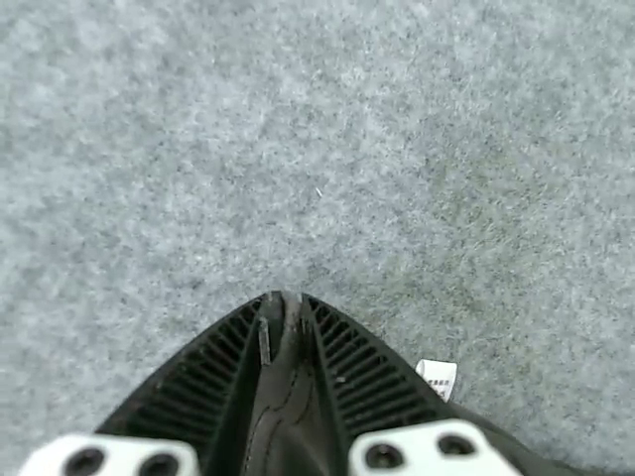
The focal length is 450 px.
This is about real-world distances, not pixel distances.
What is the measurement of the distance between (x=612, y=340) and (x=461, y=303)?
6.3 centimetres

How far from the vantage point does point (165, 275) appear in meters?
0.135

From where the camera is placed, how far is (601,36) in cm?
15.5

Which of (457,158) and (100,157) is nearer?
(100,157)

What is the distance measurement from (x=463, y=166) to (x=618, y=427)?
121 millimetres

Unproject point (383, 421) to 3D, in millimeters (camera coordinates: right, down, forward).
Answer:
(14, 34, 81)

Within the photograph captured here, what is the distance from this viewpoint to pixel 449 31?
145 millimetres

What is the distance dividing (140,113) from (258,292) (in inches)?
2.47

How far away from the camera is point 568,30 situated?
153 millimetres

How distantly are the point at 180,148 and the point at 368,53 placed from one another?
65 mm

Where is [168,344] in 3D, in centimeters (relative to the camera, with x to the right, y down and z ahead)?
(-4.2, 3.4, 13.7)

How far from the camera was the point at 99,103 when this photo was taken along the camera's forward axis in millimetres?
126

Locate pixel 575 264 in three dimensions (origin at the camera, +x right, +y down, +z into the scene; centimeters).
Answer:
(9.6, 1.1, 16.2)

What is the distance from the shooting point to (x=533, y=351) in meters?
0.162

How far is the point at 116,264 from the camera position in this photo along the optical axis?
0.432ft

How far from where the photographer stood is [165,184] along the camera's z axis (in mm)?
132

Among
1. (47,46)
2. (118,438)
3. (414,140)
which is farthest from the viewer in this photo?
(414,140)

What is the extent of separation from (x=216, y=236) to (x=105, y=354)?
4.8cm

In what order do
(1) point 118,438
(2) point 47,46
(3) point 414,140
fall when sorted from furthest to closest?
1. (3) point 414,140
2. (2) point 47,46
3. (1) point 118,438

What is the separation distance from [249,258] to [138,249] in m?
0.033

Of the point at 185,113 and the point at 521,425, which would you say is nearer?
the point at 185,113

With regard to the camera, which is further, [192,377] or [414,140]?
[414,140]

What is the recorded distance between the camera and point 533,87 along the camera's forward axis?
0.152 metres
